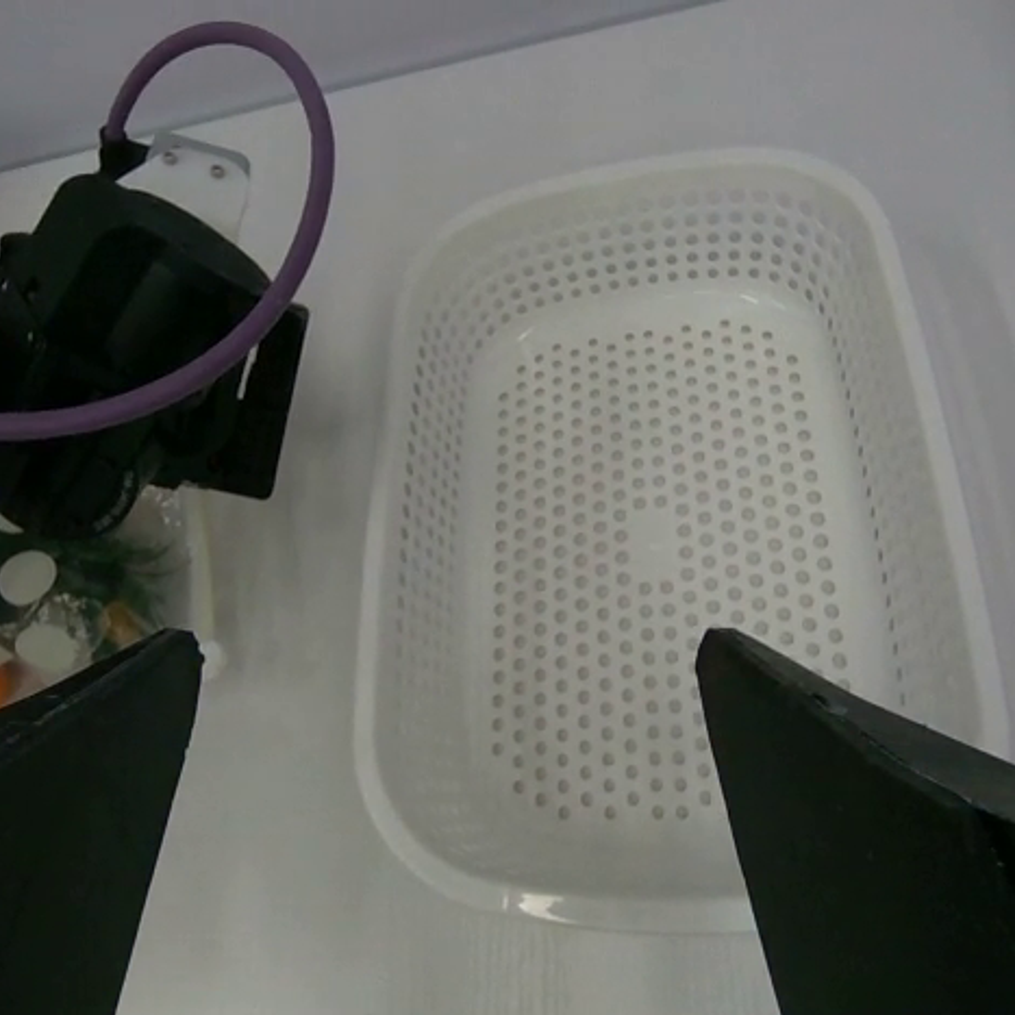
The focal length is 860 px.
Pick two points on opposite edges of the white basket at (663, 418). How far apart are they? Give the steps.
Real span ≈ 24.2 cm
Edges: (364, 609), (959, 493)
Span in the image = √((959 - 364)² + (609 - 493)²) = 606 px
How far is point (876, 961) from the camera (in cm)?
8.6
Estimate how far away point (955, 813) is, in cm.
7.3
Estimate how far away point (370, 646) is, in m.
0.36
